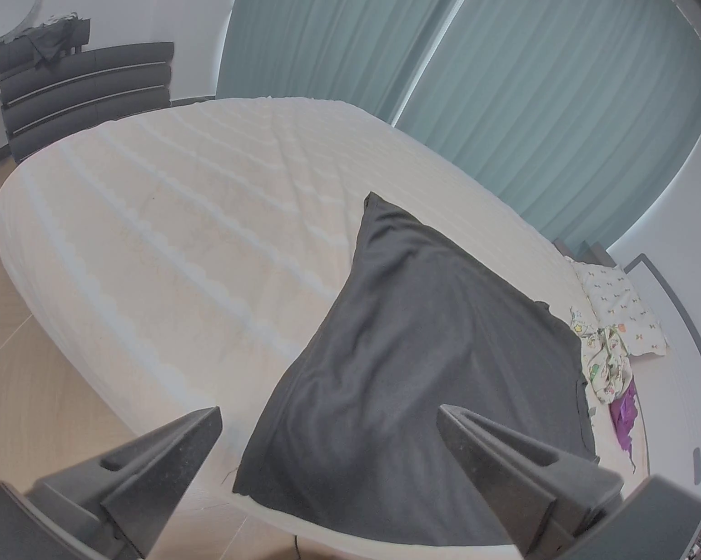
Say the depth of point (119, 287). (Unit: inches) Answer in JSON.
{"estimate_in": 5.7}
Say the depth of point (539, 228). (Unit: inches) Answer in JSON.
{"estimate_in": 57.6}
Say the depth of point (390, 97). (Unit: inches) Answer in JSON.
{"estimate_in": 52.0}
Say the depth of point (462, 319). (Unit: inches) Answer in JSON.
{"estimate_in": 12.0}
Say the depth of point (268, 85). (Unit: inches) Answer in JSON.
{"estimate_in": 58.5}
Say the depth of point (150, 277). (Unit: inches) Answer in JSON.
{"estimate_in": 6.4}
